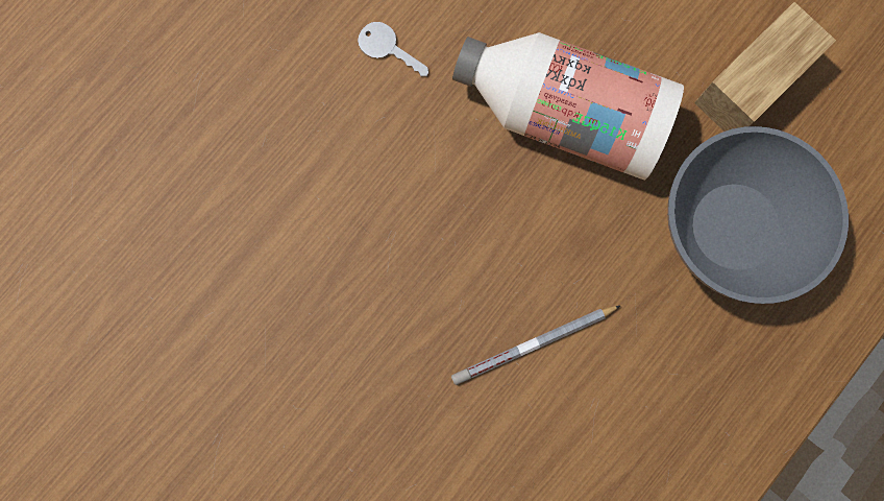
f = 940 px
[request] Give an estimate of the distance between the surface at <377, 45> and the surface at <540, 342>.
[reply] 23.4 cm.
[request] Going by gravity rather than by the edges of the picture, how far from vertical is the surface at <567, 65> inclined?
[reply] 75 degrees.
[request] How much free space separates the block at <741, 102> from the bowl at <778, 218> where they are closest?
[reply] 0.6 cm.
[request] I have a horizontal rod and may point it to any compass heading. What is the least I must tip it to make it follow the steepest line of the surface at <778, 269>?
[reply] 52 degrees.
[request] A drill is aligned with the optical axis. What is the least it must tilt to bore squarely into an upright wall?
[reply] 81 degrees.
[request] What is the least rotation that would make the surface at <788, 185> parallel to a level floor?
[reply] 55 degrees.
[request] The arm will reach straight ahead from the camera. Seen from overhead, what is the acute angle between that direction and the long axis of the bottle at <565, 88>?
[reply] 73 degrees.
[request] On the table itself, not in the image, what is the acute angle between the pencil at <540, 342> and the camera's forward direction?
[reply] 63 degrees.
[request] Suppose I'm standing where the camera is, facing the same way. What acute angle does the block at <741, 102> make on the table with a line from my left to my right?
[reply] 44 degrees.
